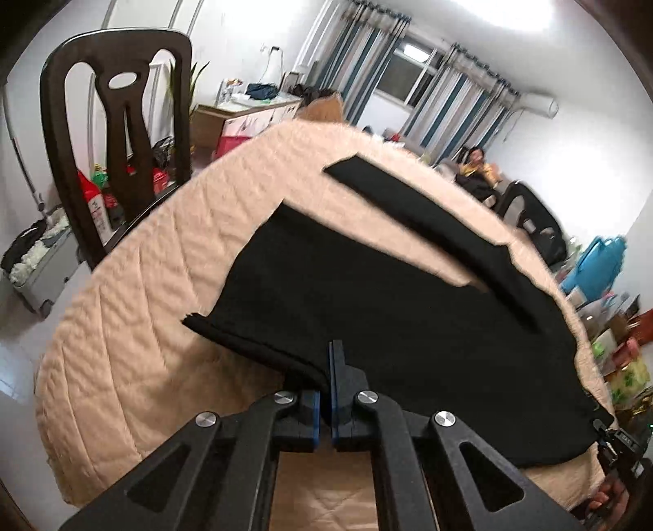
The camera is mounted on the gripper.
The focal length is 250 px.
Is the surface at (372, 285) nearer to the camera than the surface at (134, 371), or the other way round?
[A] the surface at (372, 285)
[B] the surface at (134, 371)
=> B
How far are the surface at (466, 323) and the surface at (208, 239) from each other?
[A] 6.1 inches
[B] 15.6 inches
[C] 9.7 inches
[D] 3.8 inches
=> C
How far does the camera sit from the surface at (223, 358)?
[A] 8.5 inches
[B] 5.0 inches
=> B
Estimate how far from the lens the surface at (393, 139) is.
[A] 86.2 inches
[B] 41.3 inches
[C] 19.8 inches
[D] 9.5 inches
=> A
